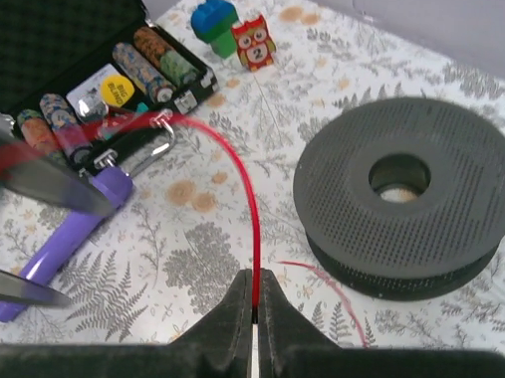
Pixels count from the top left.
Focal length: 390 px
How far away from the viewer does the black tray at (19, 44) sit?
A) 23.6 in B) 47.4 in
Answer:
A
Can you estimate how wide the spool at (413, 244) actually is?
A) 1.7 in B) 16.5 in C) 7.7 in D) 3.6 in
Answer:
C
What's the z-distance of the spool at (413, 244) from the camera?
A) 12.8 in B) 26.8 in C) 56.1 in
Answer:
A
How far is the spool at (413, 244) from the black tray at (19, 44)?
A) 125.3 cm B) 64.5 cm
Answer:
B
